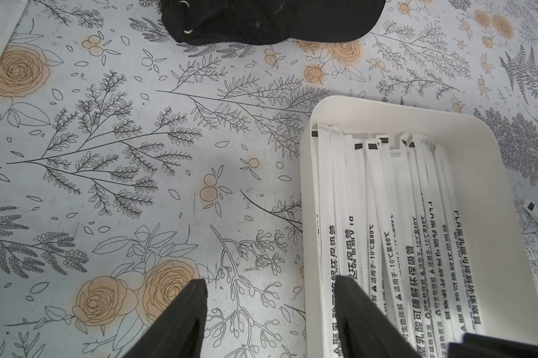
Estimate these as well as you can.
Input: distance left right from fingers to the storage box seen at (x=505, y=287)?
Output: right 202 mm
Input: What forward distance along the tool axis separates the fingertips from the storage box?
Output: 61 mm
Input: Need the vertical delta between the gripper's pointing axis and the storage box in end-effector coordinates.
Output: down 89 mm
